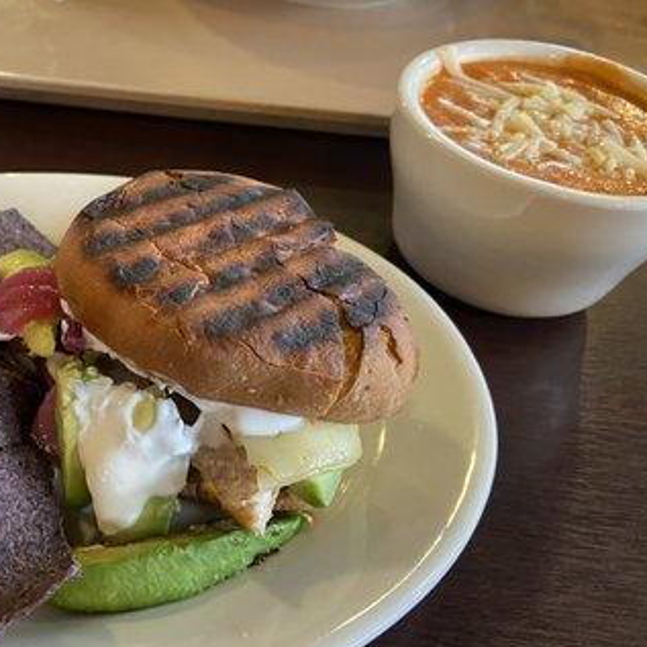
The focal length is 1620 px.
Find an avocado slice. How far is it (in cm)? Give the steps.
Position in the image: (166, 566)
Opposite edges: (52, 599), (301, 527)
Size in pixels = √((301 − 52)² + (599 − 527)²) = 259 px
Real size ≈ 7.0 cm
Depth = focal length × real size ÷ size in pixels = 1620 × 7.0 ÷ 259 = 43.8 cm
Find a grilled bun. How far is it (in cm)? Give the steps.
Position in the image: (235, 299)
Opposite edges: (72, 225), (415, 372)
Size in pixels = √((415 − 72)² + (372 − 225)²) = 373 px
Real size ≈ 10.4 cm
Depth = focal length × real size ÷ size in pixels = 1620 × 10.4 ÷ 373 = 45.2 cm
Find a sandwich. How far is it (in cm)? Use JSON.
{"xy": [207, 352], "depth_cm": 43.6}
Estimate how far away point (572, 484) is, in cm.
51.0
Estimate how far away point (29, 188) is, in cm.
56.2
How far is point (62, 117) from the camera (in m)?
0.666
